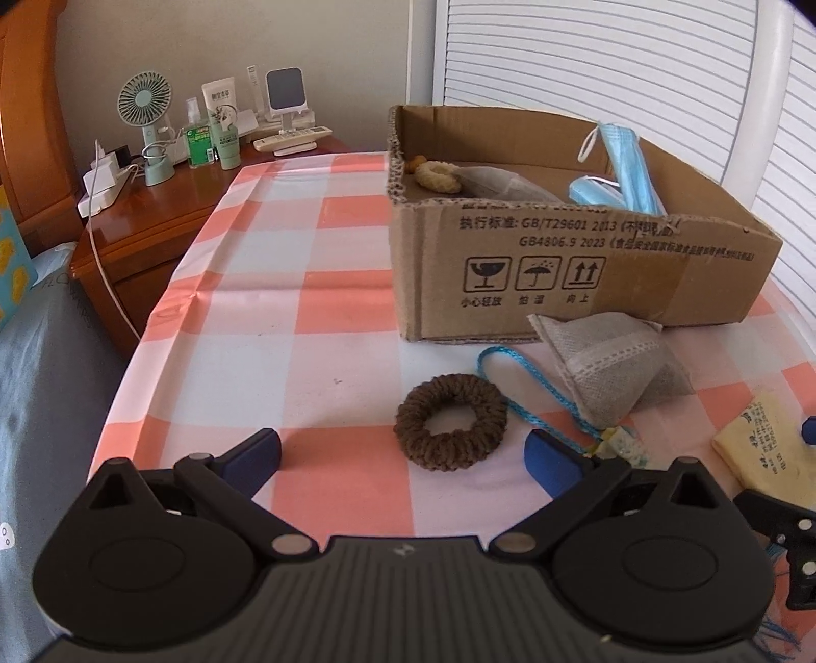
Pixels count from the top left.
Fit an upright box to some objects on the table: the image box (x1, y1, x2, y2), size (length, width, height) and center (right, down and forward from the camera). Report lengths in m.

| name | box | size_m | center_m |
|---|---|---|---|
| gray mesh tea bag | [528, 312, 694, 429] | [0.075, 0.060, 0.027] | [0.104, 0.014, 0.169] |

